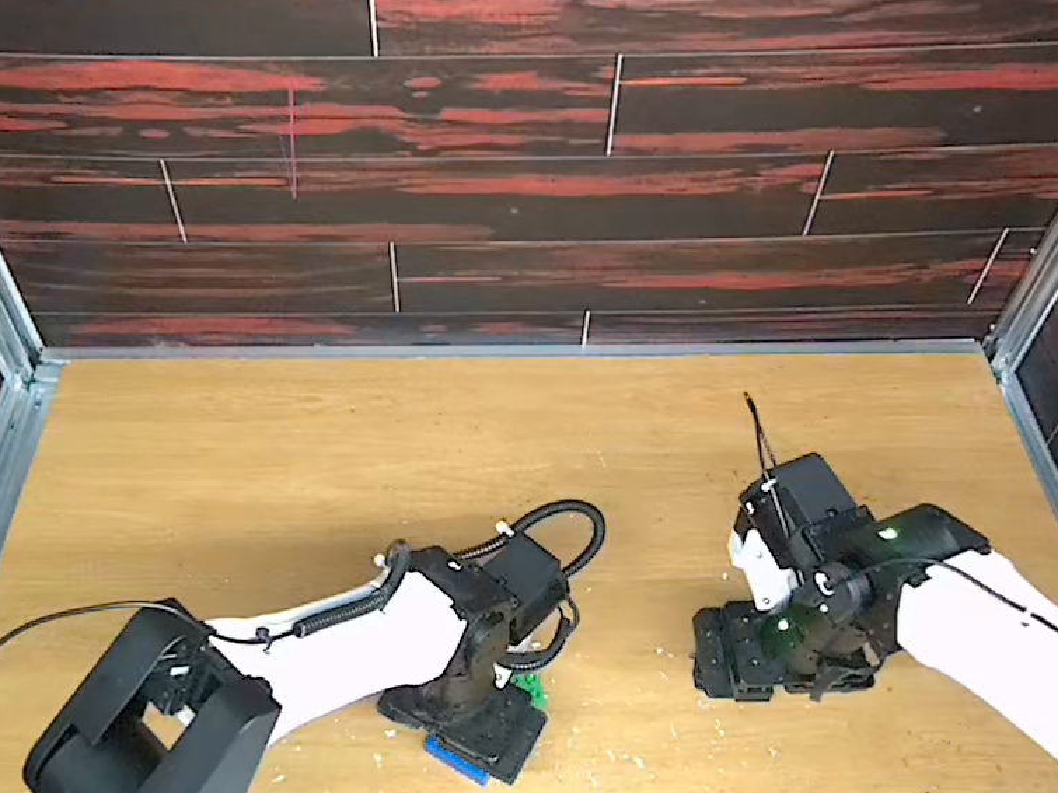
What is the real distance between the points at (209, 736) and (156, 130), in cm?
71.5
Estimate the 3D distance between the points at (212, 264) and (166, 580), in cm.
36.1
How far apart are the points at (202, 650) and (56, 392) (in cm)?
77.5
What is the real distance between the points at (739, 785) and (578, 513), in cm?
29.9
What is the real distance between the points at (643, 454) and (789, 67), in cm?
41.9
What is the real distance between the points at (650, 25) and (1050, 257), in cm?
54.5
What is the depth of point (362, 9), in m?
0.913
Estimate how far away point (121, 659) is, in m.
0.514
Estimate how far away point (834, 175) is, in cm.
105.8
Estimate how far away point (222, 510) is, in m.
1.122
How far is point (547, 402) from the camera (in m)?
1.187
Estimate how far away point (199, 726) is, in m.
0.487
